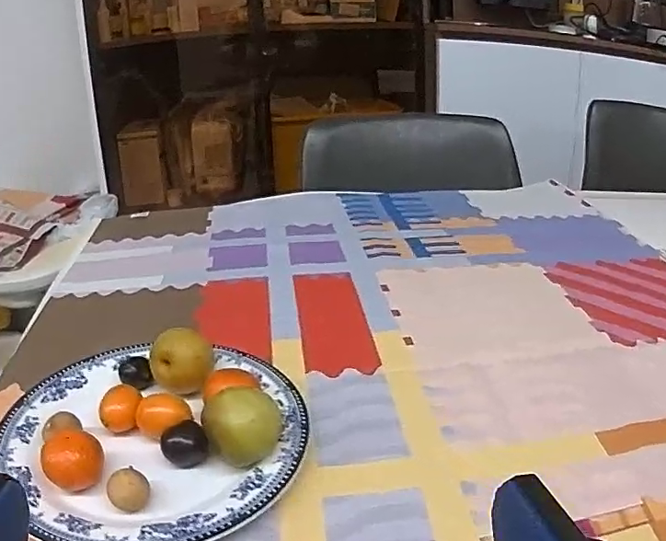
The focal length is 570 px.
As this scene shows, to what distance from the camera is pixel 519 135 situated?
134.3 cm

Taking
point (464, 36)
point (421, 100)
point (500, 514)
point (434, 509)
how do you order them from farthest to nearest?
1. point (421, 100)
2. point (464, 36)
3. point (434, 509)
4. point (500, 514)

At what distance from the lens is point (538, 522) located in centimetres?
9.0

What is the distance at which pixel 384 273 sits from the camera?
1.935ft

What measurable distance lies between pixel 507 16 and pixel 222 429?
1.675 meters

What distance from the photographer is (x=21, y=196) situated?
152.2cm

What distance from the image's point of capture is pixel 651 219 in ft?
2.513

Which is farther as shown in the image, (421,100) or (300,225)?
(421,100)

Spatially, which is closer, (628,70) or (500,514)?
(500,514)

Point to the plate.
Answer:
[176,535]

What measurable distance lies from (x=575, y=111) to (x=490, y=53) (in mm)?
280

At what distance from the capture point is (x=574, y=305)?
20.74 inches

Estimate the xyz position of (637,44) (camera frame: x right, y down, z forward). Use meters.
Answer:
(0.853, -0.629, 1.312)

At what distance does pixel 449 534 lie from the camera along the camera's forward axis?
286 mm

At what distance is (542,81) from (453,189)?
0.626 metres

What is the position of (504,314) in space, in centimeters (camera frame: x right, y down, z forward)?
(16.1, 3.8, 51.2)

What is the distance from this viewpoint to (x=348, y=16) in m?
1.346

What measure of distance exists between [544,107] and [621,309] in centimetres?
94.7
